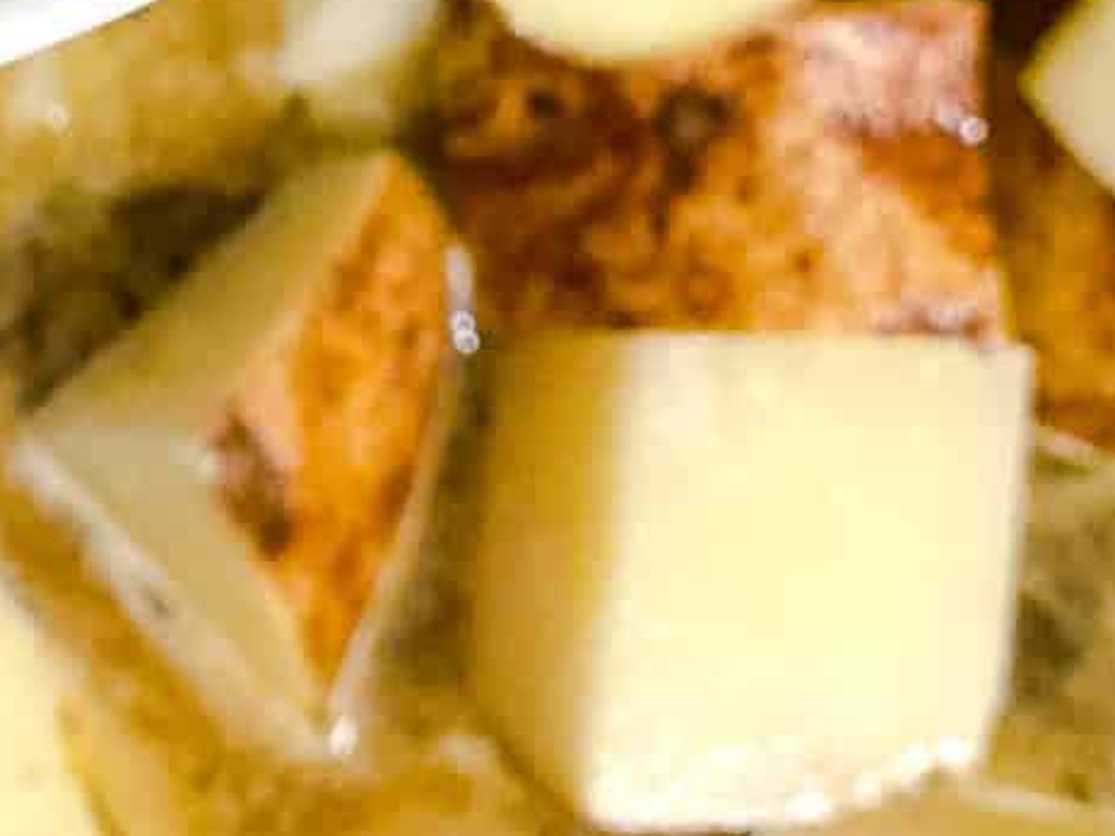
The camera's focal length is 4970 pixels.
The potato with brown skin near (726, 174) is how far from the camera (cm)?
27.7 centimetres

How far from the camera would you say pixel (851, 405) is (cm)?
27.7 centimetres

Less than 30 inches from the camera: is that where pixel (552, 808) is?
yes

